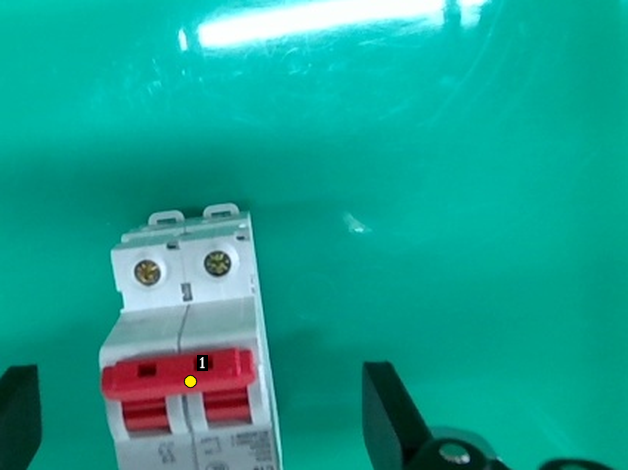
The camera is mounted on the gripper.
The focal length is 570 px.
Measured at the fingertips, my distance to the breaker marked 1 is 40 mm.
